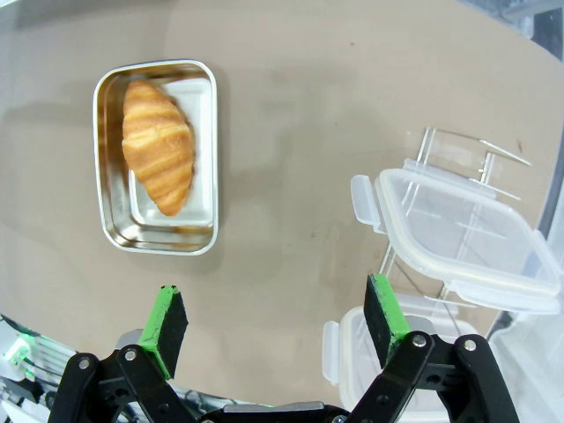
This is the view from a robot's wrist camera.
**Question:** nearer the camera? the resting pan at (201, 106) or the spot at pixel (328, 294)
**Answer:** the resting pan at (201, 106)

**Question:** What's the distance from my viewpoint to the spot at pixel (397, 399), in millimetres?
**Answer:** 68 millimetres

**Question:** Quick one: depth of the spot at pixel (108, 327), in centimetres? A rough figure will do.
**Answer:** 40 centimetres

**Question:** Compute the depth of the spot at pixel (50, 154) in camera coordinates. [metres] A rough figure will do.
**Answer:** 0.34 metres

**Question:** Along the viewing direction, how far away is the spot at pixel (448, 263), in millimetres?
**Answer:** 193 millimetres

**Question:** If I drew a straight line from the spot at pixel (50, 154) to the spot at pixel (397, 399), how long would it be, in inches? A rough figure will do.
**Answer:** 18 inches

